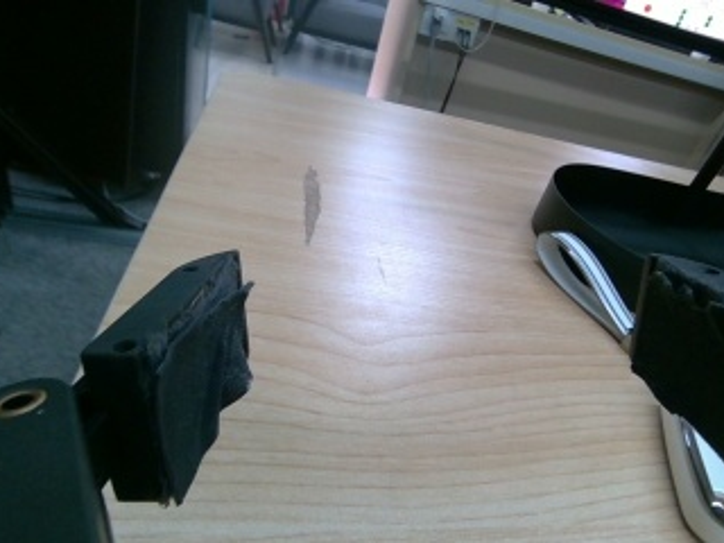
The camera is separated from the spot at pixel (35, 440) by 58 millimetres.
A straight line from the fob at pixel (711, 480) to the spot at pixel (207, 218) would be 228 millimetres long.
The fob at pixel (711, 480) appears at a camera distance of 157 millimetres.
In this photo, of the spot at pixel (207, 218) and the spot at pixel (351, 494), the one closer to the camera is the spot at pixel (351, 494).
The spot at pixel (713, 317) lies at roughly 74 millimetres from the camera.
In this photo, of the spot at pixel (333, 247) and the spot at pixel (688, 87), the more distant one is the spot at pixel (688, 87).
